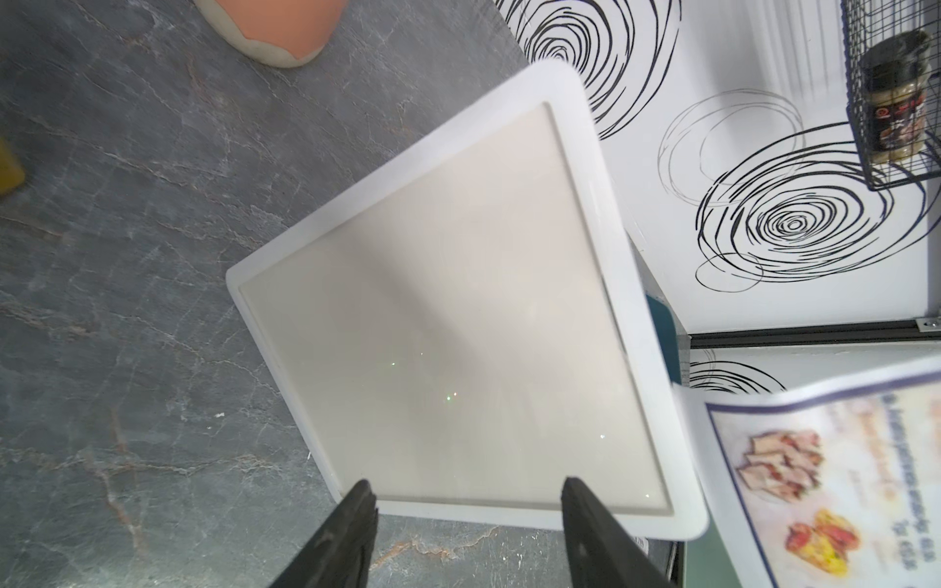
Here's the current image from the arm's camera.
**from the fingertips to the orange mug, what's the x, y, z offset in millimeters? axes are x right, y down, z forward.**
(-119, -208, 112)

